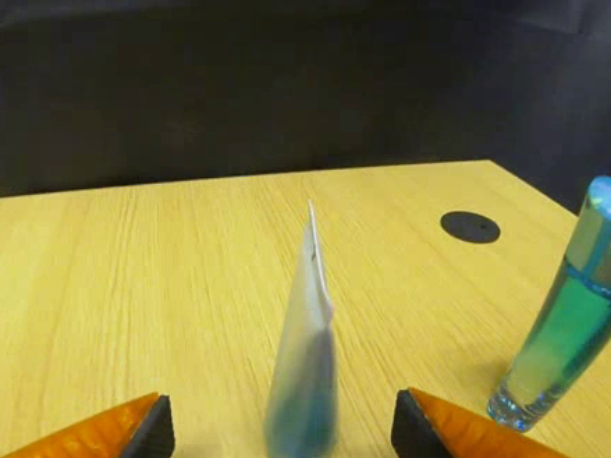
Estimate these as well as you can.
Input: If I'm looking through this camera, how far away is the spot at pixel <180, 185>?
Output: 38.0 centimeters
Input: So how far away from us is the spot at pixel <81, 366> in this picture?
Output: 19.6 centimeters
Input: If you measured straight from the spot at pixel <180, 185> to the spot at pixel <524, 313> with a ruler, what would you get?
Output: 30.0 centimeters
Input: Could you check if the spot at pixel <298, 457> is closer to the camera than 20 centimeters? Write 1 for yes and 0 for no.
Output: 1
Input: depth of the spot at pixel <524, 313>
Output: 25.3 centimeters
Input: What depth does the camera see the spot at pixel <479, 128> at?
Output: 45.7 centimeters
